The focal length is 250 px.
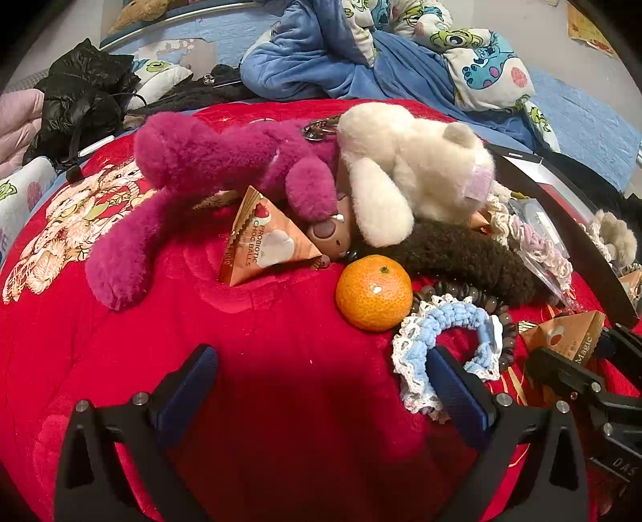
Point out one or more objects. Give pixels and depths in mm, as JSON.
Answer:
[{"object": "red blanket", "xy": [281, 345], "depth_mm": 109}]

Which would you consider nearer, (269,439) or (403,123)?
(269,439)

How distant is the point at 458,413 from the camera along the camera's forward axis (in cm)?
7.1

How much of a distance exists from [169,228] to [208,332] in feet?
0.273

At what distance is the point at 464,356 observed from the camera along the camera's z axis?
10.7 centimetres

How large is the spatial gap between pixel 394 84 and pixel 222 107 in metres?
0.513

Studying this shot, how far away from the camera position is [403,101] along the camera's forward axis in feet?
1.734

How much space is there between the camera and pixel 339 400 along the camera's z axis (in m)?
0.093

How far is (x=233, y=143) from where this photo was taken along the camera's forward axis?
0.379 feet

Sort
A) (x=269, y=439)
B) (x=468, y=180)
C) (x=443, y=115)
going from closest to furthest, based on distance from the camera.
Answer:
(x=269, y=439) → (x=468, y=180) → (x=443, y=115)

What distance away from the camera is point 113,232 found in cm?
10.6

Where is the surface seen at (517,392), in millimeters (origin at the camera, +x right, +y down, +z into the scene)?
(109, 66, 92)

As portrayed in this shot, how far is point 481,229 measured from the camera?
0.145 meters

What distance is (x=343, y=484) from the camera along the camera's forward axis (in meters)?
0.068

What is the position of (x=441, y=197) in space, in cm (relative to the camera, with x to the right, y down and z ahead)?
(6.5, -4.2, 11.8)

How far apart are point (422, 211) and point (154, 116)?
0.153 m

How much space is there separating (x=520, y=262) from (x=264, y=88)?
689mm

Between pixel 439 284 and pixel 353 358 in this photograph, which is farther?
pixel 439 284
